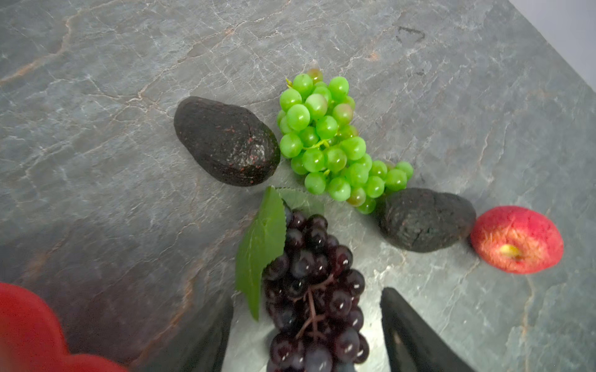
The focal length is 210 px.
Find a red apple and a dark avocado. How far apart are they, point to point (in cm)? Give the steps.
Red apple: pixel (516, 239), depth ≈ 17.4 cm
Dark avocado: pixel (224, 136), depth ≈ 15.1 cm
Gap across the image ≈ 24.6 cm
Depth gap = 17.4 - 15.1 = 2.3 cm
Straight-line distance = √(gap across the image² + depth gap²) = √(24.6² + 2.3²) = 24.7 cm
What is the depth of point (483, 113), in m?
0.271
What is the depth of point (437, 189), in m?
0.228
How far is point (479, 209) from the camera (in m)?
0.229
